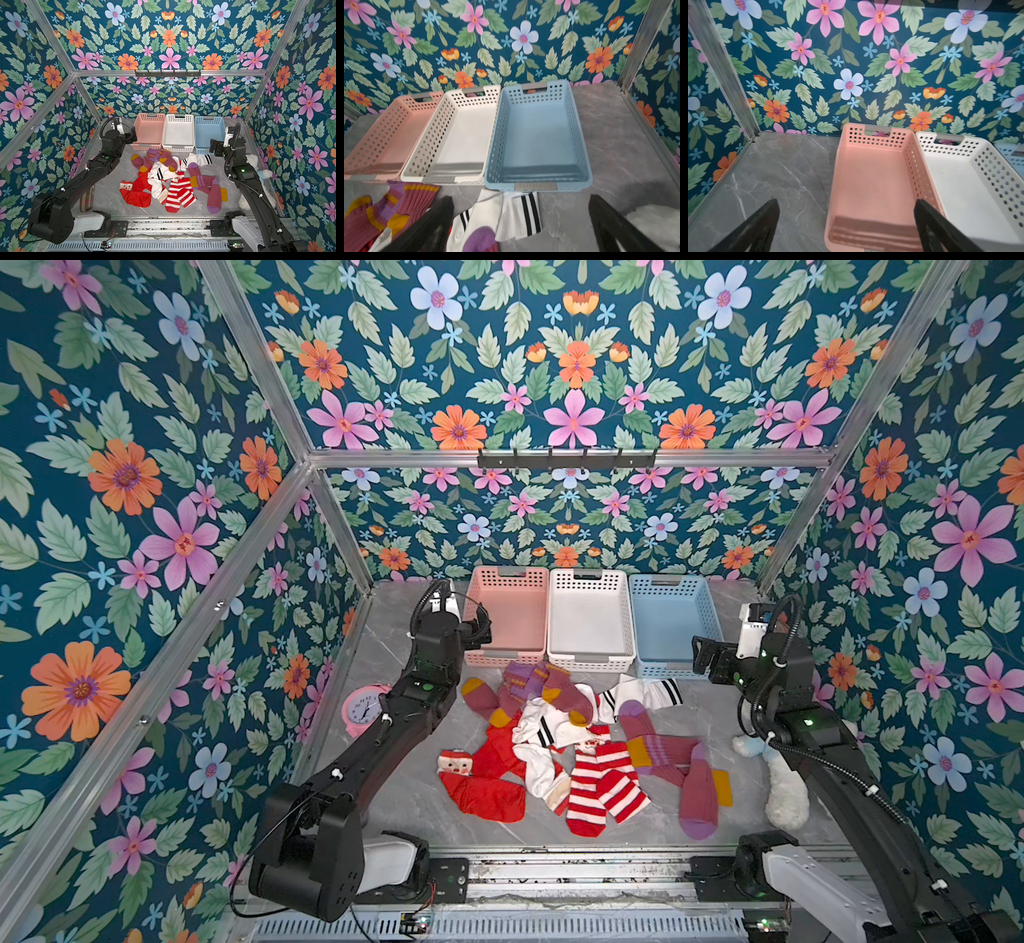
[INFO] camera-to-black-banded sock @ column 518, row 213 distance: 32.2 centimetres
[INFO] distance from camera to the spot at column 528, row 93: 46.0 centimetres
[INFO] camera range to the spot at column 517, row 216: 32.0 centimetres
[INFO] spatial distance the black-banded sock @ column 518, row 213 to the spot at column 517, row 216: 0.5 centimetres
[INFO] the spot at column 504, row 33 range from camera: 41.3 centimetres
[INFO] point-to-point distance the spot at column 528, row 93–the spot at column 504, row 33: 18.2 centimetres
